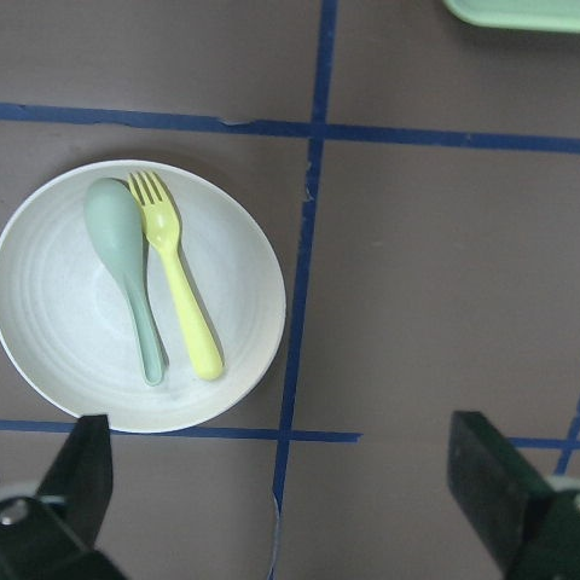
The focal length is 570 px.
(1) I'm trying to aim at the fork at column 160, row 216 — tell me the sideways and up/down shift. [mm]
Solution: 68 to the left, 40 up
(2) Distance, please: fingertips to the spoon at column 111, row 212. [mm] Digits only.
Solution: 239
(3) Need the left-right offset of the plate at column 61, row 313 wrt the fingertips. [mm]
Solution: 145 to the left
